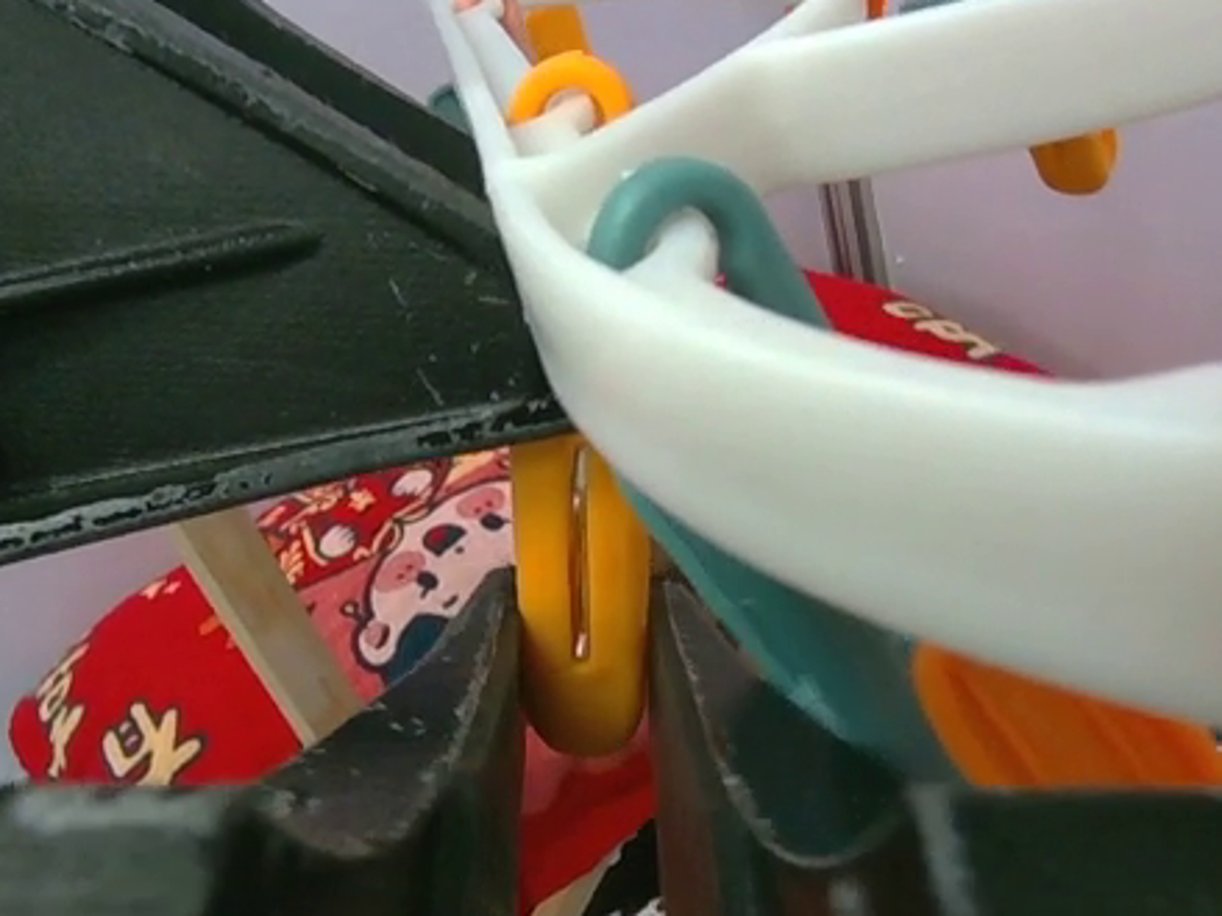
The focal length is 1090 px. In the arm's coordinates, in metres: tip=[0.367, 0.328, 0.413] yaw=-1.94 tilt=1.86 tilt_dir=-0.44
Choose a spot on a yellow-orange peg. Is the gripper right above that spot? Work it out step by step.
Yellow-orange peg: pixel (588, 591)
Spot straight below the gripper: (590, 605)
Error right in the image ~ 0.005 m
Error up in the image ~ -0.018 m
Image right, in the arm's axes = (cos(yaw), sin(yaw)) = (cos(-1.94), sin(-1.94)) = (-0.361, -0.933)
Image up, in the arm's axes = (-sin(yaw), cos(yaw)) = (0.933, -0.361)
Move = error right * image right + error up * image up = 0.005 * (-0.361, -0.933) + (-0.018) * (0.933, -0.361) = (-0.019, 0.002) m
Goal = tip + move = (0.367, 0.328) + (-0.019, 0.002) = (0.348, 0.330) m
Length of the move = sqrt((-0.019)**2 + 0.002**2) = 0.019 m
Lined up (within 0.02 m)? 0.019 < 0.02, so yes
